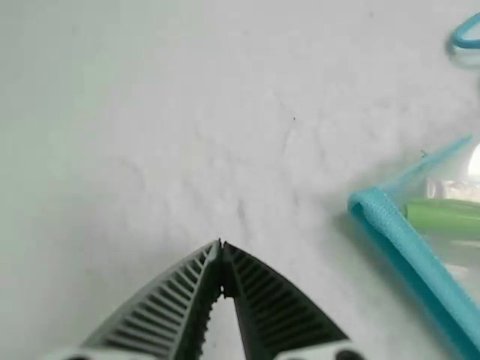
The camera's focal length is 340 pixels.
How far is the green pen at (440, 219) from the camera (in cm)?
16.5
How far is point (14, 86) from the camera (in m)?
0.271
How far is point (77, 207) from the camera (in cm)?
20.7
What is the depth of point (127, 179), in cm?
21.0
